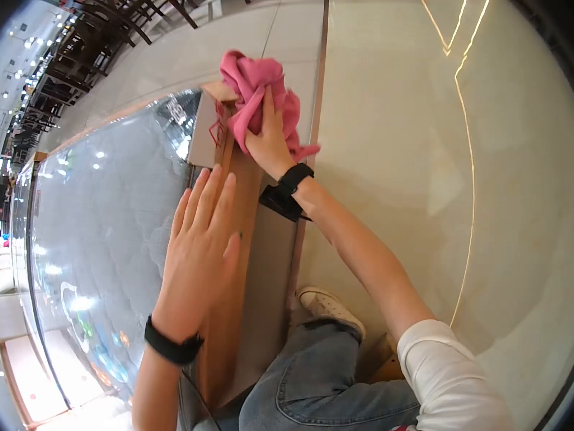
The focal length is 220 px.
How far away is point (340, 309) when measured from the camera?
56.7 centimetres

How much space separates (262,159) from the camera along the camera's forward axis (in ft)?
0.993

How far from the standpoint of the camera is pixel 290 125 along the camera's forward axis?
386mm

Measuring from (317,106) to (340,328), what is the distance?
2.290 feet

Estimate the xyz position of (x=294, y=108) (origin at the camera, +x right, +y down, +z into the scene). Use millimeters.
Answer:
(15, -201, 382)

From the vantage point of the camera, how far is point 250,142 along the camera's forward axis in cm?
30.0

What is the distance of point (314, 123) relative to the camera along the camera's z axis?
70.6 cm

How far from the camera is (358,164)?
63.9cm

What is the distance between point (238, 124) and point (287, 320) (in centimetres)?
60.1

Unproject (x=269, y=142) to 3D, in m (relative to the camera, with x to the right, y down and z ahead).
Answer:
(-0.024, -0.103, 0.299)

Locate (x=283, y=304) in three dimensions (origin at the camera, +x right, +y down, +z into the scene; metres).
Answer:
(-0.010, 0.282, 0.669)

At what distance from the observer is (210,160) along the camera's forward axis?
0.948ft

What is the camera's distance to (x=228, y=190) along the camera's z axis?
224mm

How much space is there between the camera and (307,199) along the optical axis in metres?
0.300

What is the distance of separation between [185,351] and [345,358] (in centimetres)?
28.4
